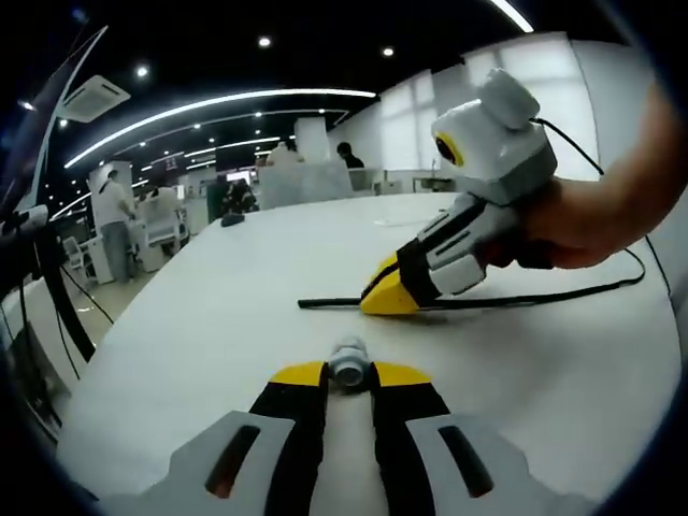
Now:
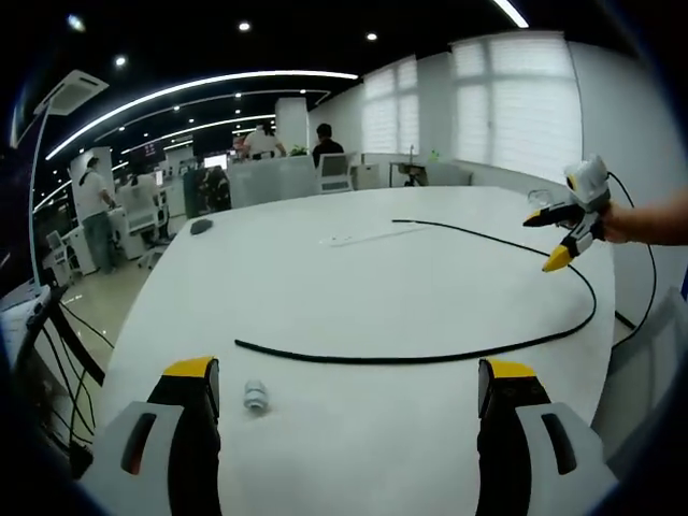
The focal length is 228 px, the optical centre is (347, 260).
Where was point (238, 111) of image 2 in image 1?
[258, 131]
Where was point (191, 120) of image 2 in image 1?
[212, 140]
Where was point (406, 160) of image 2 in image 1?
[429, 175]
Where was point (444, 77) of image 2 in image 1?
[460, 89]
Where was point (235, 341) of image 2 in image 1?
[299, 302]
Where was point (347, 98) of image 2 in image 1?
[365, 117]
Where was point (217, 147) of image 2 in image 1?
[240, 164]
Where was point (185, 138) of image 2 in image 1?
[206, 158]
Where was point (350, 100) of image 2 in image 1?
[369, 119]
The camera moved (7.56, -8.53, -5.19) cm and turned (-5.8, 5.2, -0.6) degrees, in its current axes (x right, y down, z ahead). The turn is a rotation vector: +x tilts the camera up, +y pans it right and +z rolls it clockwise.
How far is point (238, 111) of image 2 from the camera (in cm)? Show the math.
Match in image 1: (258, 131)
Lens distortion: too large to triangulate
Depth by eye ~ 503.5 cm
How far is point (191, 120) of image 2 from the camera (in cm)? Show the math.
Match in image 1: (212, 140)
Lens distortion: too large to triangulate
Depth by eye ~ 446.7 cm
